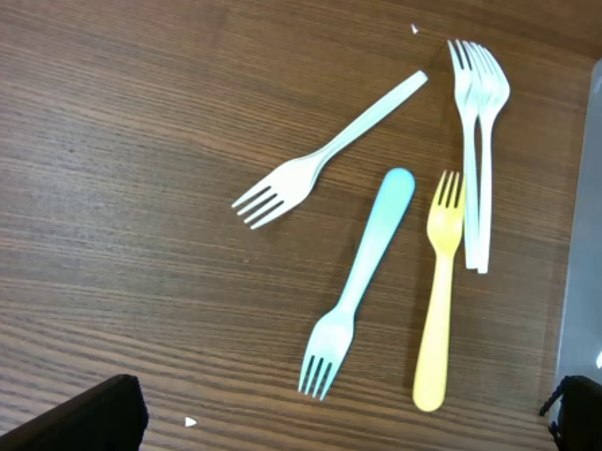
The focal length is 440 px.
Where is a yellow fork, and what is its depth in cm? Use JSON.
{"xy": [447, 206], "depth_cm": 30.4}
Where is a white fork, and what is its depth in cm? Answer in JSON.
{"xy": [286, 186], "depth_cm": 28.2}
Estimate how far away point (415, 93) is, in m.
0.310
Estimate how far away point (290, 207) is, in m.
0.283
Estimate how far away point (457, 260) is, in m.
0.305
